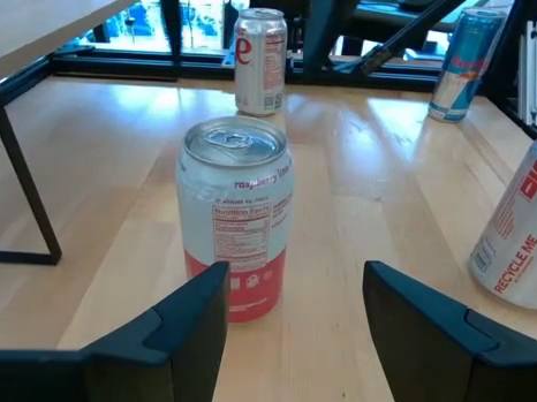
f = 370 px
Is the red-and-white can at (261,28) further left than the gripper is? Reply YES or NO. YES
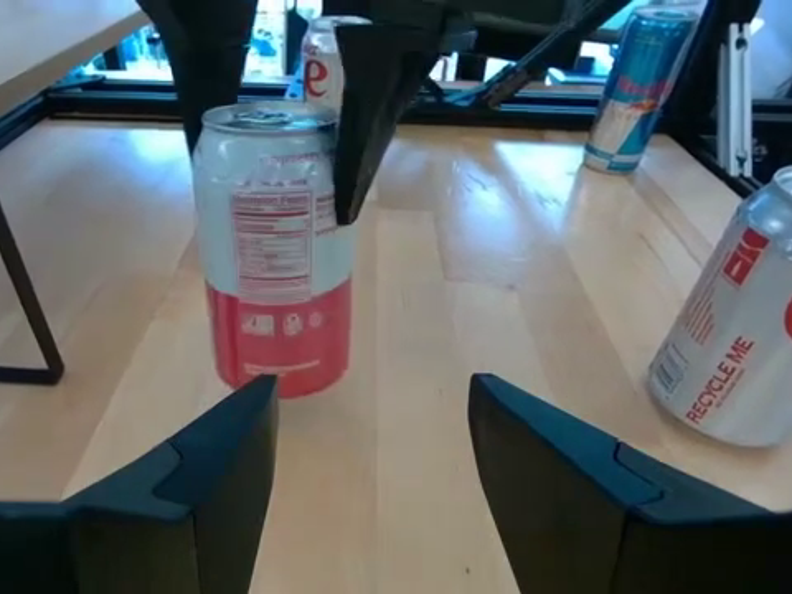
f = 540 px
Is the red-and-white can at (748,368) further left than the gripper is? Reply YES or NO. NO
